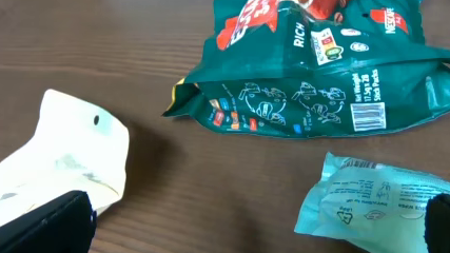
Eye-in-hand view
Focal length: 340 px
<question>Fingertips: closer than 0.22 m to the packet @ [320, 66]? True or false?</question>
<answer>True</answer>
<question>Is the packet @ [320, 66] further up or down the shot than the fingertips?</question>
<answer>Up</answer>
